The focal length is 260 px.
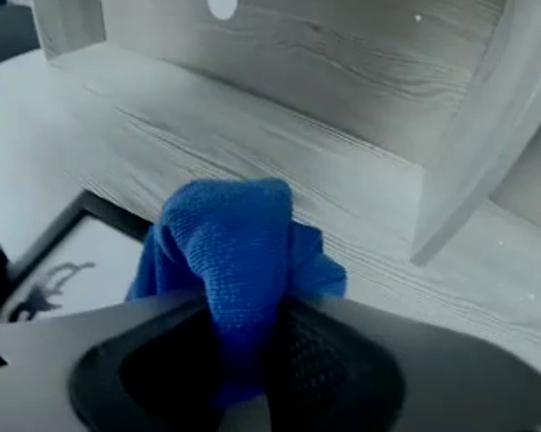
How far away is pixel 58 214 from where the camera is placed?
0.575ft

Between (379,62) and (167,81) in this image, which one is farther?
(167,81)

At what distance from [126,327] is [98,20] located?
582 mm

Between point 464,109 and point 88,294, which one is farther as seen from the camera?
point 464,109

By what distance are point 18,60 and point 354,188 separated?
25.40 inches

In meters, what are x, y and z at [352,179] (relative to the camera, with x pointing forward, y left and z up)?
(0.247, -0.078, 0.033)

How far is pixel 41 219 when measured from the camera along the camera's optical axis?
0.553 feet

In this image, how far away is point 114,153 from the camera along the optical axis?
0.732 feet

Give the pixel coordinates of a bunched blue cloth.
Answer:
(221, 245)

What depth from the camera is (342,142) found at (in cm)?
28.0

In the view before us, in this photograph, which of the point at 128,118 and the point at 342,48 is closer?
the point at 342,48

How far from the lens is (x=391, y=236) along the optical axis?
0.21 m

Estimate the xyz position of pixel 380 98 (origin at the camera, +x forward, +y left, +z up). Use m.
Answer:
(0.247, -0.118, 0.117)

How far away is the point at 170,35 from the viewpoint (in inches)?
12.78

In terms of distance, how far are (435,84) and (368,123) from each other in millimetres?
82

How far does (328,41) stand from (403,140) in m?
0.14

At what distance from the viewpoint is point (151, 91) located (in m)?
0.30

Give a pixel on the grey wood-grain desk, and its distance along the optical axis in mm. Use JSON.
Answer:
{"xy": [125, 132], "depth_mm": 242}

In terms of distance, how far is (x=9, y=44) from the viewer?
47.7cm
